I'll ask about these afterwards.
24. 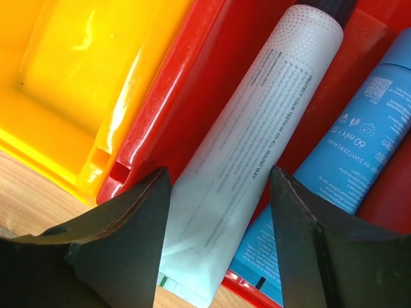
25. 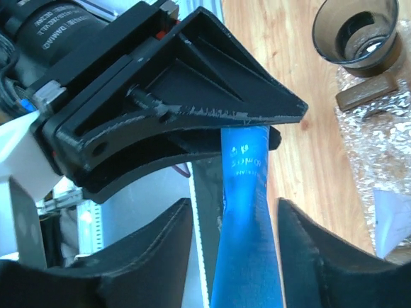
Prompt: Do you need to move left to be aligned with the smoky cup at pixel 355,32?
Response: no

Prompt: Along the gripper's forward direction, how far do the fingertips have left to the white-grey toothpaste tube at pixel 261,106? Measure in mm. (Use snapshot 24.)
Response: about 18 mm

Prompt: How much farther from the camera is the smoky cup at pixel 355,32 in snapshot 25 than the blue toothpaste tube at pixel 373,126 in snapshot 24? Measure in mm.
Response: 225 mm

